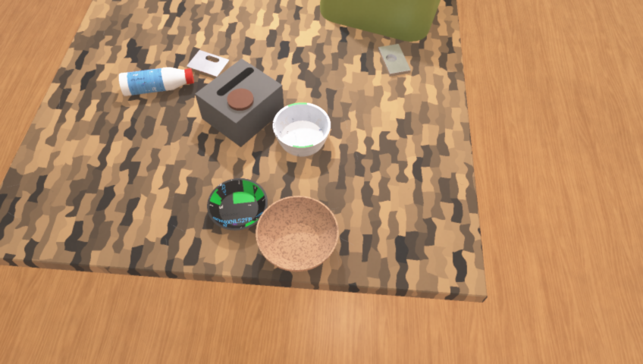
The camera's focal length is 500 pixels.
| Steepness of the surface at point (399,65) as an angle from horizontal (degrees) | 0 |
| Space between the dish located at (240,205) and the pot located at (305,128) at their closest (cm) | 8.8 |
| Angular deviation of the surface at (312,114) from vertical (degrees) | 15 |
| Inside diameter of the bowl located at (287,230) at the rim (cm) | 12.8 |
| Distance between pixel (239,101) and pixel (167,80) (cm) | 18.5 |
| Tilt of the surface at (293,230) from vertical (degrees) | 90 |
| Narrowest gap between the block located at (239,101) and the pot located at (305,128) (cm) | 2.1 |
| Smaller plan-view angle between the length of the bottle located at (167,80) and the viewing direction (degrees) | 78 |
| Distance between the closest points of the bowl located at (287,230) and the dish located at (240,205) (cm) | 1.4 |
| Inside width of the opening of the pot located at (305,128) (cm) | 9.9 |
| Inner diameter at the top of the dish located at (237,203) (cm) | 9.6 |
